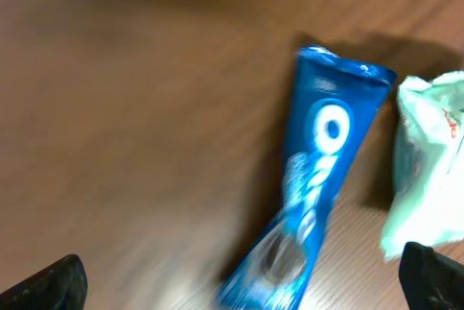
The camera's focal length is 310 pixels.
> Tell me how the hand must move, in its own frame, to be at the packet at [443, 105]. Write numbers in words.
Right thirteen centimetres / up two centimetres / forward twelve centimetres.
